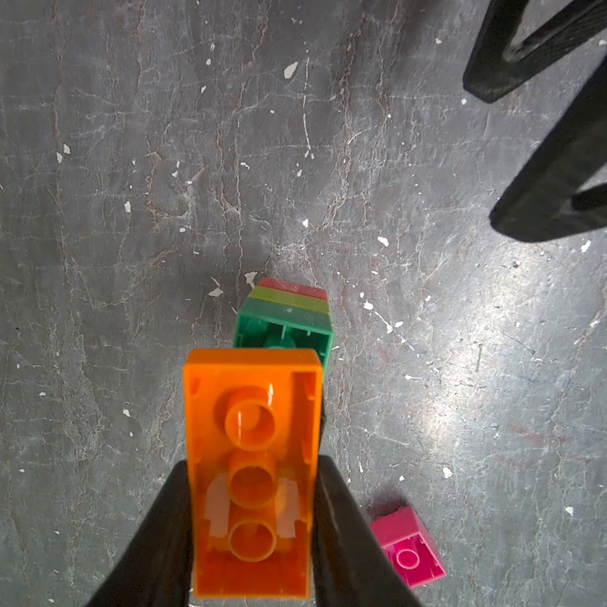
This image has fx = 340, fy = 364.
<question>how much do i slide the jaws over and up or down so they're lined up on the pink square brick near <400, 532>
Measure in metres. Tell me briefly.</question>
<answer>Correction is 0.090 metres right and 0.129 metres down.</answer>
<question>Where does the green block near <272, 325> sit relative to the end effector, in its frame, along all three axes in metres? Tell me briefly.</question>
<answer>I'd say 0.006 metres right, 0.026 metres up and 0.035 metres forward.</answer>
<question>How far is the orange lego brick near <252, 390> from the end of the gripper fingers in metres? Tell me briefly.</question>
<answer>It measures 0.033 metres.</answer>
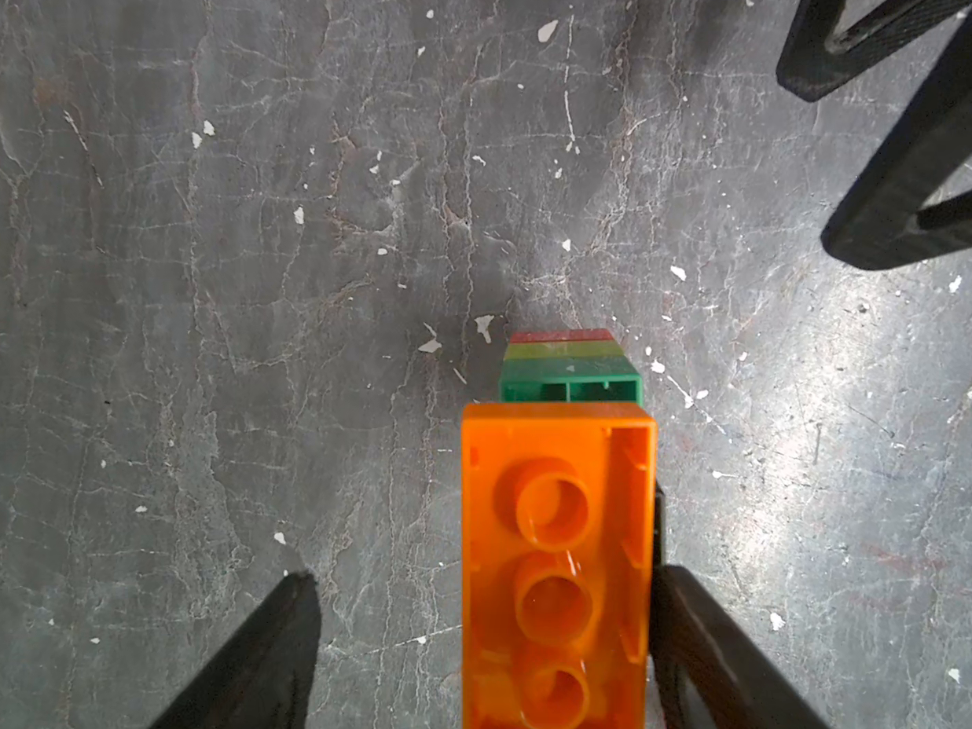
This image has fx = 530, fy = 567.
<question>how much do i slide the jaws over and up or down so they're lined up on the orange lego brick near <560, 464>
Measure in metres. Tell me briefly.</question>
<answer>Correction is 0.013 metres right and 0.028 metres up.</answer>
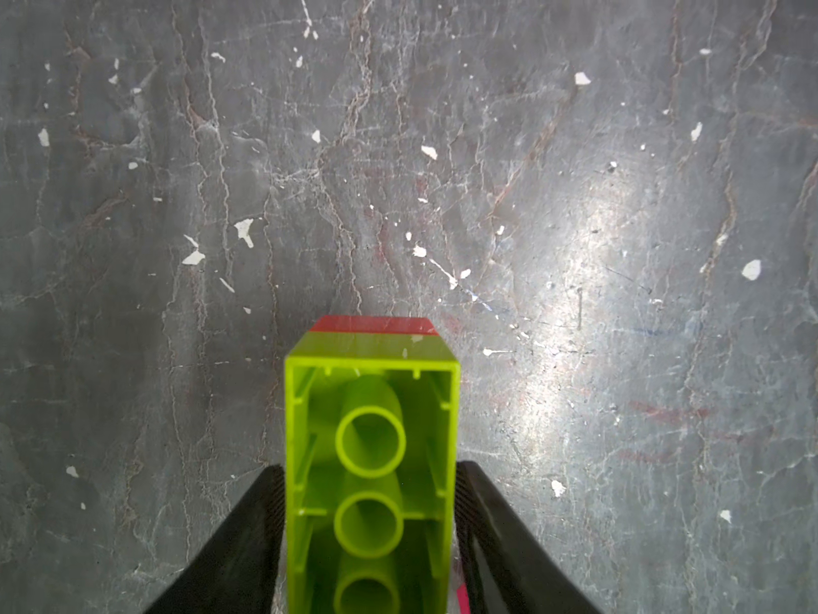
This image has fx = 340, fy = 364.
<question>how much do i slide the jaws over and up or down so they're lined up on the green brick near <389, 484>
Measure in metres. Tell me briefly.</question>
<answer>Correction is 0.004 metres right and 0.020 metres up.</answer>
